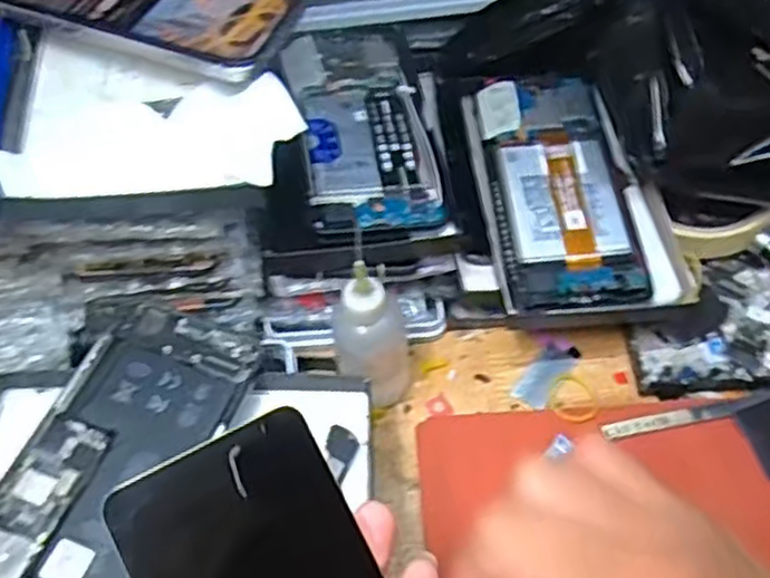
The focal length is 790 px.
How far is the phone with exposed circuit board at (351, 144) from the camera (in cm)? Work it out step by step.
Edges: (342, 30), (386, 231)
True size across the line of sight: about 11.8 cm
Apparent size = sqrt((386 - 342)^2 + (231 - 30)^2) = 206 px
Depth = focal length * true size / apparent size = 790 * 11.8 / 206 = 45.3 cm
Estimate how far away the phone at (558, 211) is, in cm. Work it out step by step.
Edges: (521, 79), (581, 308)
True size across the line of sight: about 13.3 cm
Apparent size = sqrt((581 - 521)^2 + (308 - 79)^2) = 237 px
Depth = focal length * true size / apparent size = 790 * 13.3 / 237 = 44.3 cm
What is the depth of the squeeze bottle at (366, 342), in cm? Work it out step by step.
Edges: (361, 260), (378, 407)
True size across the line of sight: about 7.3 cm
Apparent size = sqrt((378 - 361)^2 + (407 - 260)^2) = 148 px
Depth = focal length * true size / apparent size = 790 * 7.3 / 148 = 39.0 cm
